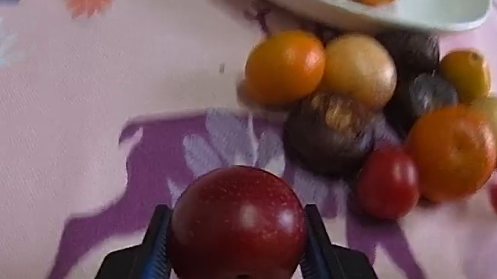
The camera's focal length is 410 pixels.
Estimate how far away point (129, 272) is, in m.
0.089
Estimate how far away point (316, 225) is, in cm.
10.8
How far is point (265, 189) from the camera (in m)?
0.104
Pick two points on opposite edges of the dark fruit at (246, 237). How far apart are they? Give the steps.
True span ≈ 3.6 cm
Opposite edges: (169, 227), (304, 246)
Span in the image = √((304 − 169)² + (246 − 227)²) = 136 px
